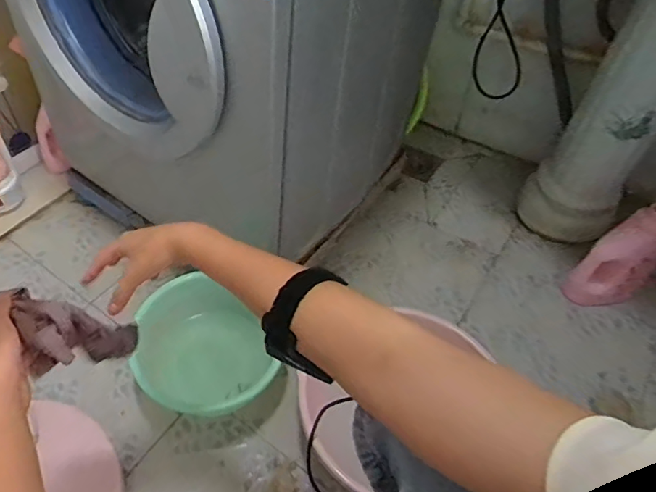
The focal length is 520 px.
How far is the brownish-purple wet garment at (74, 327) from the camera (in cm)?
56.2
